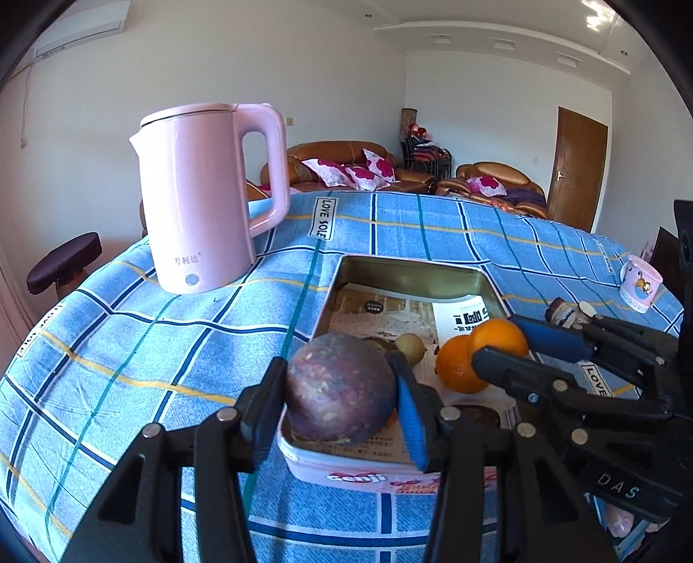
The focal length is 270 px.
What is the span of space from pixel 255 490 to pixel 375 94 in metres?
4.17

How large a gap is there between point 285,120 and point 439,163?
232.1 centimetres

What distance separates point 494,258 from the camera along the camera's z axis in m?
0.35

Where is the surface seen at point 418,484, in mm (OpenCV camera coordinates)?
(39, 93, 102)

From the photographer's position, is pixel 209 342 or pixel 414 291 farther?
pixel 414 291

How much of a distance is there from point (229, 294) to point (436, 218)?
33.3 cm

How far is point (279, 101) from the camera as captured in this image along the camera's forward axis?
2.04 meters

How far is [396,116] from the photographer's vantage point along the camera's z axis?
11.421ft

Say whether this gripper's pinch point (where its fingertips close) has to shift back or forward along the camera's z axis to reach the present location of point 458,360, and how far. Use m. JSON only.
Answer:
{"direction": "forward", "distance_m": 0.025}

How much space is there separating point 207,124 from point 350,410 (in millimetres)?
283

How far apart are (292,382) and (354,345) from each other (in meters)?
0.03

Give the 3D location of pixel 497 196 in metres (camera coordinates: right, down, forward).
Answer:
(1.966, -1.238, 2.702)

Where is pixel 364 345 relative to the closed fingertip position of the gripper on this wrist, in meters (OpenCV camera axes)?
(0.010, -0.015, -0.027)

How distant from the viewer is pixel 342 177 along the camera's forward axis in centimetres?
212.7

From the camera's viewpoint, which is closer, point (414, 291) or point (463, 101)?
point (414, 291)

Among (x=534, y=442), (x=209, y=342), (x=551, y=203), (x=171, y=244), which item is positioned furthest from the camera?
(x=551, y=203)

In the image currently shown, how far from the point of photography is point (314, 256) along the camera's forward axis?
338 millimetres

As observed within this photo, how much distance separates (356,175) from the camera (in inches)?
92.37

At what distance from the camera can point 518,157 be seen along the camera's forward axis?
2885mm

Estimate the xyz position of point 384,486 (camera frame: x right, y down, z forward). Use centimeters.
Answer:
(2.3, 9.8, 10.9)

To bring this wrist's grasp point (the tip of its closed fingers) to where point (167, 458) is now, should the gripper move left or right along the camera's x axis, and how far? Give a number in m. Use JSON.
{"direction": "left", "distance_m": 0.051}

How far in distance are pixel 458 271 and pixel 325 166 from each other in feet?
7.26

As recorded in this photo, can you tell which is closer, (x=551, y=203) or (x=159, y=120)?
(x=159, y=120)

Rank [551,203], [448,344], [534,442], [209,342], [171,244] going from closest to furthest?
1. [534,442]
2. [448,344]
3. [209,342]
4. [171,244]
5. [551,203]

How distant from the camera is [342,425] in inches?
3.33

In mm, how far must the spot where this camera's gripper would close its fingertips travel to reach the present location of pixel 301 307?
131

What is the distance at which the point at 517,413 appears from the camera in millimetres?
140
